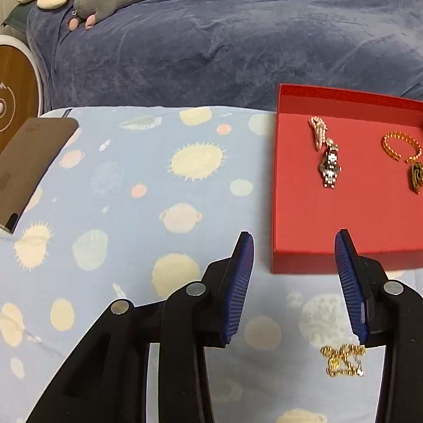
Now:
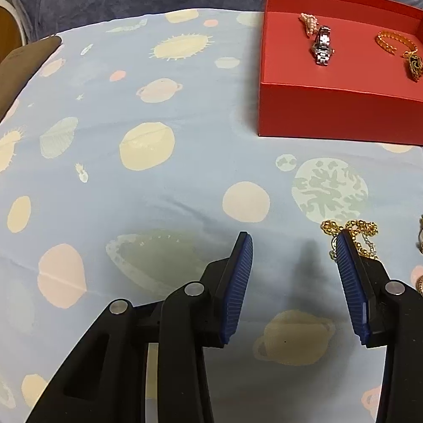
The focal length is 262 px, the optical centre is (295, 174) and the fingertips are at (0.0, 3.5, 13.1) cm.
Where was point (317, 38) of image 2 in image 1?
[326, 155]
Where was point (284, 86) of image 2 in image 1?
[294, 253]
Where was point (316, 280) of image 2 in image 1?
[314, 388]
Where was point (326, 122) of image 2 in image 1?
[328, 268]
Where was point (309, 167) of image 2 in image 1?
[314, 303]
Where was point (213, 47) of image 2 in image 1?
[227, 164]
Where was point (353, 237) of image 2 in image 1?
[345, 357]
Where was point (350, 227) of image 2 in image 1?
[343, 349]
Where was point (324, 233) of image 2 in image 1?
[322, 355]
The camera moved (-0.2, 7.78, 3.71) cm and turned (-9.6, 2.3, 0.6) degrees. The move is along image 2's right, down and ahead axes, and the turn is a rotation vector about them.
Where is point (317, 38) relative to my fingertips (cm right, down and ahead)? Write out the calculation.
Match in image 1: (326, 155)
Lens distortion: too large to triangulate
Depth ≈ 26.3 cm
Right of the camera ≈ 2.5 cm
Down from the camera ≈ -15.1 cm
Offset = (right, down, depth) − fingertips = (2.5, -15.1, 26.3) − (0.0, 3.5, 13.1) = (2.5, -18.6, 13.2) cm
Between the fingers? no
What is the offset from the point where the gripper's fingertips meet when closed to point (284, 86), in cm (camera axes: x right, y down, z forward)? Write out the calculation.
Match in image 1: (294, 253)
Lens distortion: small
Corrected for the turn = (294, 253) rotated by (9.6, -2.3, -0.6) degrees = (284, 207)
Shift in y = 207 − 86 = 121 px
Pixels from centre = 207 − 174 = 33 px
Depth = (focal length × move down − pixels from centre × move ahead) ÷ shift = (262 × 7.78 − 33 × 3.71) ÷ 121 = (2038.36 − 122.43) ÷ 121 = 1915.93 ÷ 121 = 15.8 cm
Right of the camera ≈ -0.7 cm
Down from the camera ≈ -5.6 cm
Offset = (right, down, depth) − fingertips = (-0.7, -5.6, 15.8) − (0.0, 3.5, 13.1) = (-0.7, -9.1, 2.7) cm
Between the fingers? no
